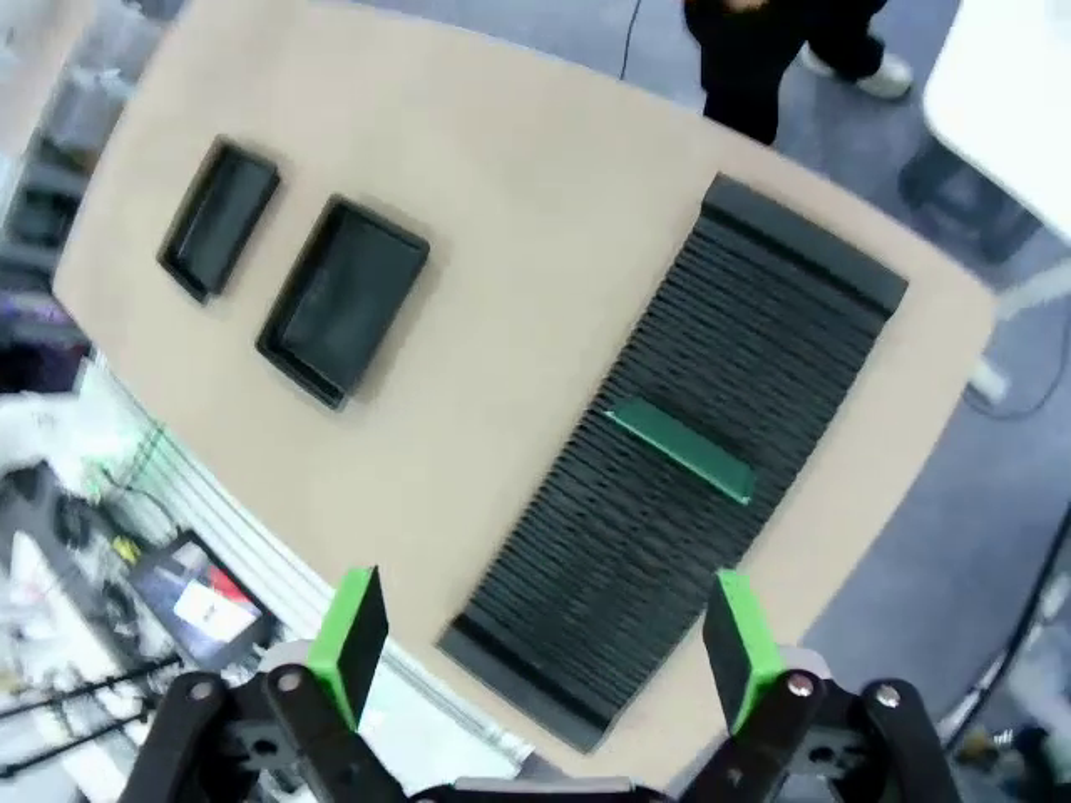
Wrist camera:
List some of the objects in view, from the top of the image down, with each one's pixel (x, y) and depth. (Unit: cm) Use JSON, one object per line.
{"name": "white shoe", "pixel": [892, 81], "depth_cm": 110.5}
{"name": "black plastic tray", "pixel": [226, 198], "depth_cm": 65.9}
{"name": "black plastic tray", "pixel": [345, 290], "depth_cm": 60.1}
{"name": "black ribbed rack", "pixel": [760, 327], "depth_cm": 45.7}
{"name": "green rectangular plate", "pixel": [688, 449], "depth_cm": 43.3}
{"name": "black tablet", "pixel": [215, 621], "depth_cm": 76.4}

